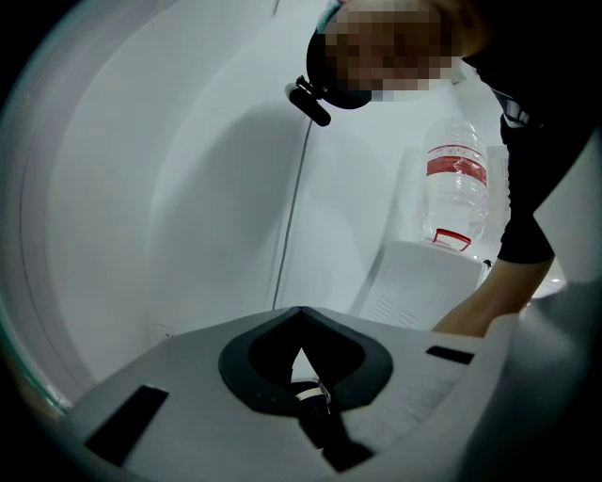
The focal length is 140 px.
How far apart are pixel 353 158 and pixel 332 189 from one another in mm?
111

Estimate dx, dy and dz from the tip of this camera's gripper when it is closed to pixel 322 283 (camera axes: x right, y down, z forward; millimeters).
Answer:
(46, 67, 258)

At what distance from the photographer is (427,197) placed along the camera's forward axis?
0.423 metres

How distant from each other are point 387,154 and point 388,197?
13.8 centimetres

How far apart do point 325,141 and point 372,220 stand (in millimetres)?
250

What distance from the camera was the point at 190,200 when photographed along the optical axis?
0.228 metres

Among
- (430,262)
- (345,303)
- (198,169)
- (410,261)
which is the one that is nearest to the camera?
(198,169)

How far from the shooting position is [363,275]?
1.372 ft

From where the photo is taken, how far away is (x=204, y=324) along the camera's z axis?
0.279m

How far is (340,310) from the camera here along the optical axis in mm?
413

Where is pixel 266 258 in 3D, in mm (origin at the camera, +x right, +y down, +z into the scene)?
(-77, 42, 304)

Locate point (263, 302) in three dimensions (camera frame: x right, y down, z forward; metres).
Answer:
(-0.092, 0.155, 0.322)

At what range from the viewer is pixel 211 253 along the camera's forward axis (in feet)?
0.857

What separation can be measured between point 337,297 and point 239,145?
0.456 metres

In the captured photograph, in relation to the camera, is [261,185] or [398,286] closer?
[261,185]

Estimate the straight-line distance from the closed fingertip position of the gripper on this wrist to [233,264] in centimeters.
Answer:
22.9

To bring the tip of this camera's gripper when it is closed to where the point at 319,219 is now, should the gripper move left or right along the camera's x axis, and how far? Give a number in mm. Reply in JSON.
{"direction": "right", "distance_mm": 33}

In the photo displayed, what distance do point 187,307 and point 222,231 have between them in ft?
0.672

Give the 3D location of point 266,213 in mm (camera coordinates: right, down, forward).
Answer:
(-73, -54, 286)

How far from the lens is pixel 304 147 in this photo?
28.5 centimetres

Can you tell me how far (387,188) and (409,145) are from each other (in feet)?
0.810

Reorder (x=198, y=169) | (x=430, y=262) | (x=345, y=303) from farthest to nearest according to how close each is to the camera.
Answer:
1. (x=345, y=303)
2. (x=430, y=262)
3. (x=198, y=169)

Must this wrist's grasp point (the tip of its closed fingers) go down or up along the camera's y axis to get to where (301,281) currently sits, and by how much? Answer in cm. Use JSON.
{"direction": "down", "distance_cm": 5.4}

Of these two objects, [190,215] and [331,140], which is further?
[331,140]

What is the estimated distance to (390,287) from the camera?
13.78 inches

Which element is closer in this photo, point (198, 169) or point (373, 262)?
point (198, 169)

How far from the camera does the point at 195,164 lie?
217 millimetres
